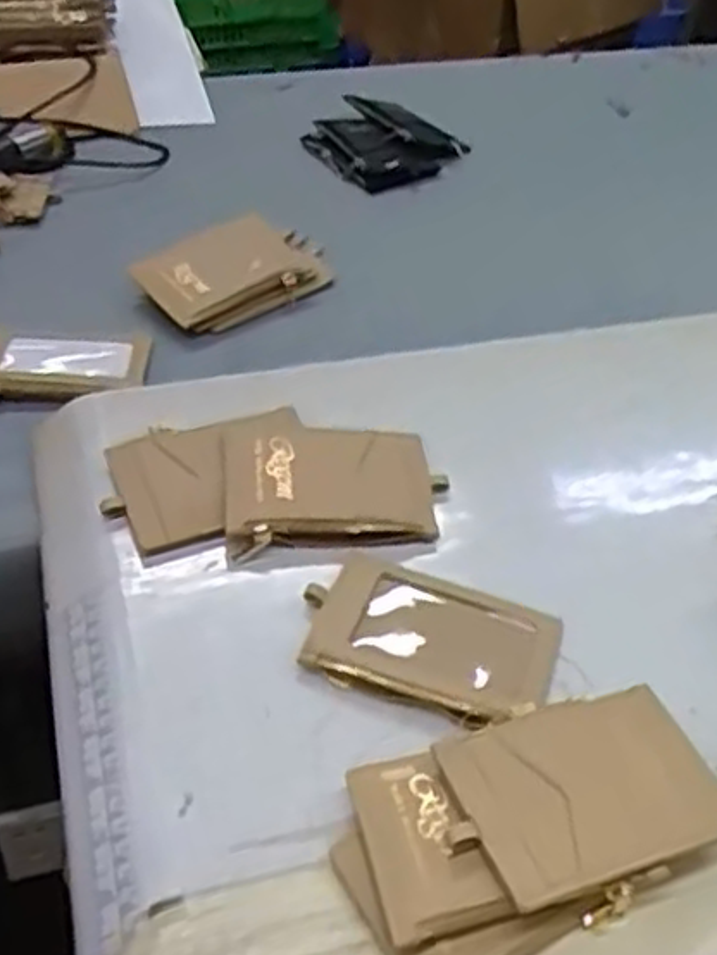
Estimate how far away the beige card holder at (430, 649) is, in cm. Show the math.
Edge pixels: (306, 600), (553, 679)
True size ≈ 12.3 cm
Apparent size = √((553 - 306)² + (679 - 600)²) = 259 px
Focal length ≈ 1070 px
Distance = focal length × true size / apparent size = 1070 × 12.3 / 259 = 50.8 cm
